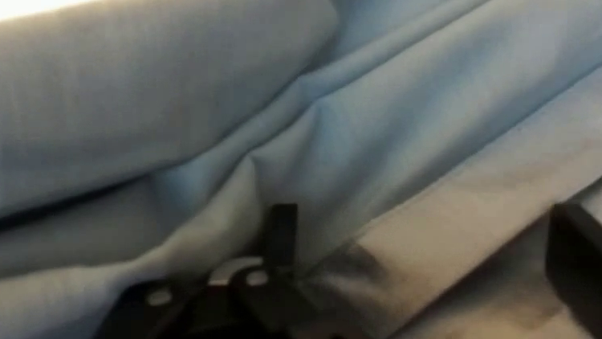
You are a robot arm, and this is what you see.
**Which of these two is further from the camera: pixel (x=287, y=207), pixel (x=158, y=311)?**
pixel (x=287, y=207)

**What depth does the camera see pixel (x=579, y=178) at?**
0.177 meters

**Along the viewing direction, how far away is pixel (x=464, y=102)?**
0.174 meters

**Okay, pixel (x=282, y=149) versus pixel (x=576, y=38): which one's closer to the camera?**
pixel (x=282, y=149)

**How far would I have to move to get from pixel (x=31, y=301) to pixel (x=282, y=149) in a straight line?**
0.070 meters

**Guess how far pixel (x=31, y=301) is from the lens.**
0.121 meters

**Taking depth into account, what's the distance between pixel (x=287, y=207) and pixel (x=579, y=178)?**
0.091 meters

